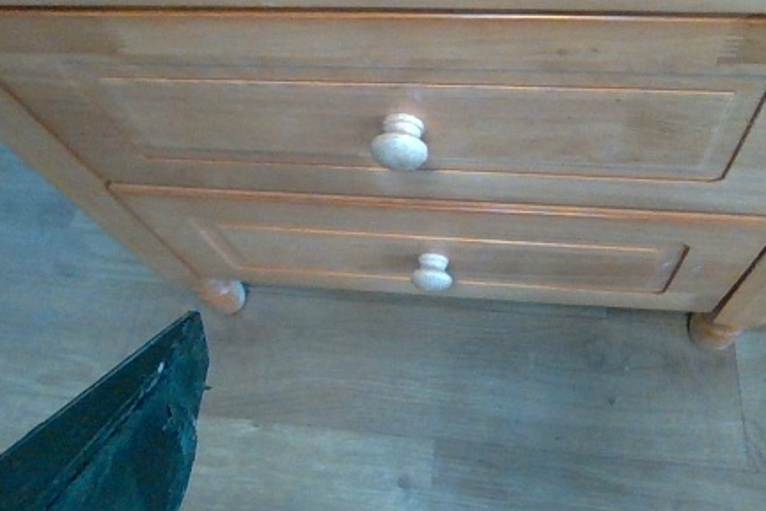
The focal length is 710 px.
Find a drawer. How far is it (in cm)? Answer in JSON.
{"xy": [623, 259], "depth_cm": 40.4}
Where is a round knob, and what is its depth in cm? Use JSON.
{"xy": [398, 149], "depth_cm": 30.1}
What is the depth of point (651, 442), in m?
0.53
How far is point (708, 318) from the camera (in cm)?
51.6
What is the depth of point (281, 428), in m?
0.57
